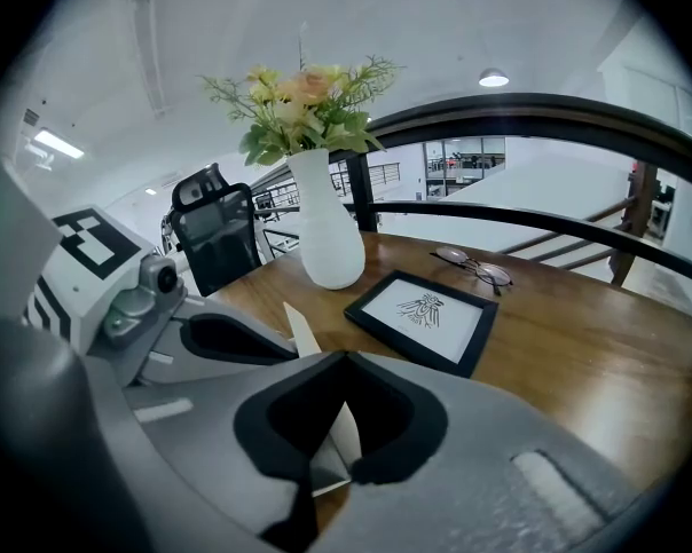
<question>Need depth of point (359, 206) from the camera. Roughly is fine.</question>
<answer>about 55 cm</answer>
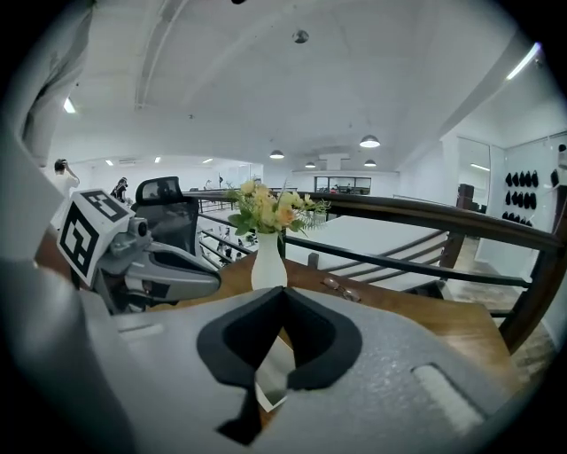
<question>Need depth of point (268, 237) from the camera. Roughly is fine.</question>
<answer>about 30 cm</answer>
